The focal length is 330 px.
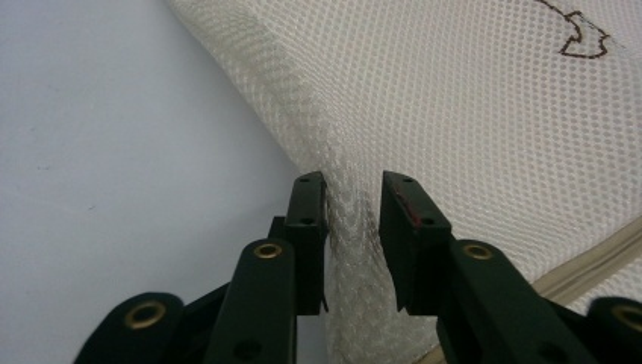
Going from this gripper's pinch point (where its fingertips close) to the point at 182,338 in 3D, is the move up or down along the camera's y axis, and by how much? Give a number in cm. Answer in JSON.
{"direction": "down", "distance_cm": 2.1}

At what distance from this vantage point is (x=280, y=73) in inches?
5.26

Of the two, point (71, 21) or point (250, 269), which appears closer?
point (250, 269)

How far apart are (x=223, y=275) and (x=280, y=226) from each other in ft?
0.20

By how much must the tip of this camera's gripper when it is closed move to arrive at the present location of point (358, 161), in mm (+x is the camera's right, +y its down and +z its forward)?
(6, -15, 32)

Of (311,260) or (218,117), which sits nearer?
(311,260)

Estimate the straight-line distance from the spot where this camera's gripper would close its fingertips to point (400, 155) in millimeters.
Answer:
54

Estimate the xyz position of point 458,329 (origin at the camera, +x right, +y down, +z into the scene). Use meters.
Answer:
(0.028, 0.030, 0.067)

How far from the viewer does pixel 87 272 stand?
0.412 feet

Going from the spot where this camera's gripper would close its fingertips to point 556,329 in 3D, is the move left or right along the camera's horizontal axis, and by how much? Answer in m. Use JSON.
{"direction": "right", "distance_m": 0.027}

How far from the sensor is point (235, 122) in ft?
0.54

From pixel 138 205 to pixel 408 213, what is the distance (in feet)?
0.38

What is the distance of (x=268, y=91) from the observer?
0.14m

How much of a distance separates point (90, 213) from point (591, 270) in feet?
0.70

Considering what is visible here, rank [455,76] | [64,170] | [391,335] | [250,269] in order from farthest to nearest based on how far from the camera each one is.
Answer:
[455,76]
[64,170]
[391,335]
[250,269]

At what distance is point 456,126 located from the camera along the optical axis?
0.17 m

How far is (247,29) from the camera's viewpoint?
145mm

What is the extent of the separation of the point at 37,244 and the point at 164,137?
66 mm

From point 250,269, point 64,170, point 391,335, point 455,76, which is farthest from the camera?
point 455,76

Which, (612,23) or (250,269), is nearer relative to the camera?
(250,269)

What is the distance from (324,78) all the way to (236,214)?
83 millimetres

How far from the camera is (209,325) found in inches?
2.54

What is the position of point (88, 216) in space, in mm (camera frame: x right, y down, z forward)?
(-97, 15, 137)

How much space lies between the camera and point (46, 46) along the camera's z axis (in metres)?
0.18

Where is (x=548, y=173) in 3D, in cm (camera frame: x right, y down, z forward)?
(11.6, -0.4, 16.4)

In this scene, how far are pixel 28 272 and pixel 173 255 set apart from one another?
54mm

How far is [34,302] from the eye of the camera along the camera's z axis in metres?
0.12
